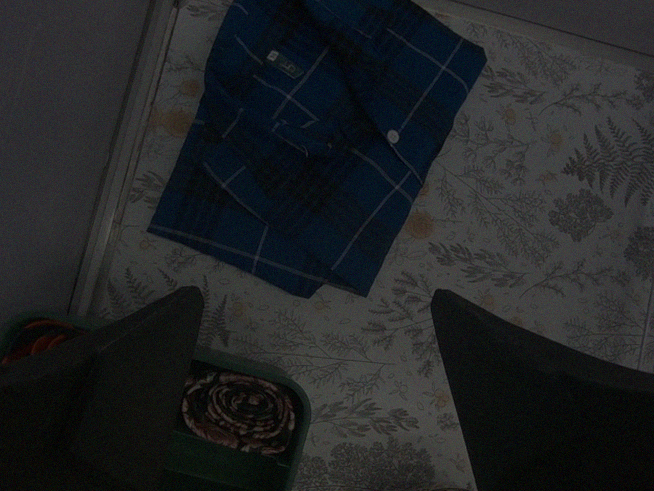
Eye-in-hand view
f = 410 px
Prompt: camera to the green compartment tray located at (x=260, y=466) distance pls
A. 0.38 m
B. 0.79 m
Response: A. 0.38 m

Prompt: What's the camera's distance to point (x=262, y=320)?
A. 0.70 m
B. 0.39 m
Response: B. 0.39 m

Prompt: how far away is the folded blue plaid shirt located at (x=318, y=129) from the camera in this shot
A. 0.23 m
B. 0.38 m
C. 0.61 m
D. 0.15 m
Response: B. 0.38 m

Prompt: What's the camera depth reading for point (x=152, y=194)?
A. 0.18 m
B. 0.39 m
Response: B. 0.39 m

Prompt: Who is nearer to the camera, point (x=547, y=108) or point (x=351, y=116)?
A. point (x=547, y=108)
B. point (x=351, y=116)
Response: B. point (x=351, y=116)

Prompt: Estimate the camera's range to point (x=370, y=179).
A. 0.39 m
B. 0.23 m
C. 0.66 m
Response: A. 0.39 m

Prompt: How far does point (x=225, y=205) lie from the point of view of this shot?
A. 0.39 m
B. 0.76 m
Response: A. 0.39 m

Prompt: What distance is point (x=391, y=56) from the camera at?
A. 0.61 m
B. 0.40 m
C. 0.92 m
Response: B. 0.40 m

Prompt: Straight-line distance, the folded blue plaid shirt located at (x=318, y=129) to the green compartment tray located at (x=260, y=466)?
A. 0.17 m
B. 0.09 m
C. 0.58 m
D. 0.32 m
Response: D. 0.32 m

